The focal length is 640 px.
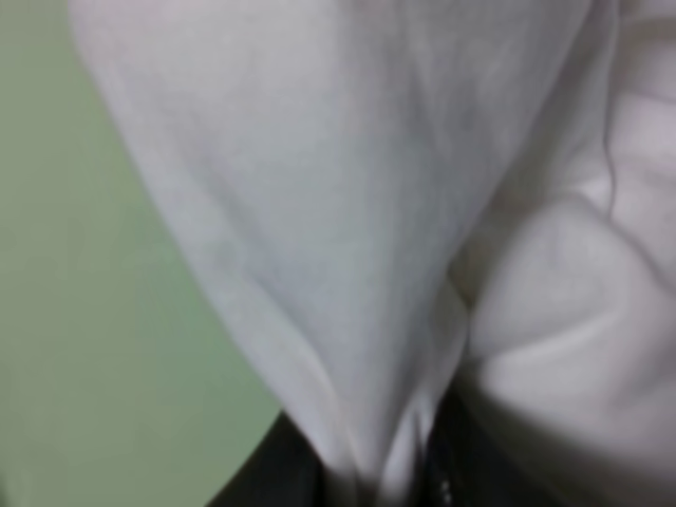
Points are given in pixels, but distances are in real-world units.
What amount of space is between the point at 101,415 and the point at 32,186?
88 mm

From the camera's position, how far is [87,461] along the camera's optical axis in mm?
239

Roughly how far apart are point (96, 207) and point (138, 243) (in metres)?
0.021

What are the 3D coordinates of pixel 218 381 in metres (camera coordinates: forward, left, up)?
(0.229, 0.042, -0.047)

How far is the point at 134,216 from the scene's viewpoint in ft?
0.765

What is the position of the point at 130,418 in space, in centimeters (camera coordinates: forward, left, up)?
(23.5, 7.5, -6.1)

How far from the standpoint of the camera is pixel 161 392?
9.18 inches

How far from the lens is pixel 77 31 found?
228mm

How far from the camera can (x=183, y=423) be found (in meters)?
0.232

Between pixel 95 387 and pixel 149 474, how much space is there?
37 mm

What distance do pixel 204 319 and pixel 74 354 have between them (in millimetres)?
52

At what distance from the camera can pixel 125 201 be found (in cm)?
23.4

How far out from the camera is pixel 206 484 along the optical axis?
0.757ft

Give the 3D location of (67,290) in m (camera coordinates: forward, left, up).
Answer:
(0.238, 0.099, -0.015)

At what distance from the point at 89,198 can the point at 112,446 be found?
0.091 m

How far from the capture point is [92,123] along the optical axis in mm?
235

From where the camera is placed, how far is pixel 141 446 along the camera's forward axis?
0.770 feet

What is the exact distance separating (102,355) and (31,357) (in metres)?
0.029
